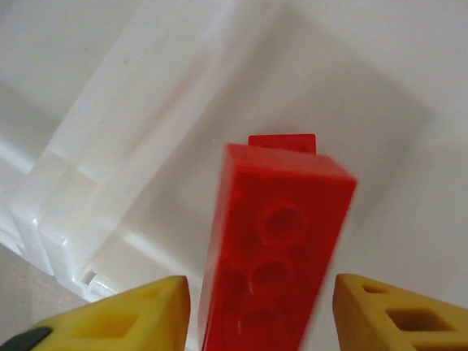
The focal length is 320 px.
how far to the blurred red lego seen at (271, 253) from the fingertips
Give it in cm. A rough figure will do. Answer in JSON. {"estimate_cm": 2}
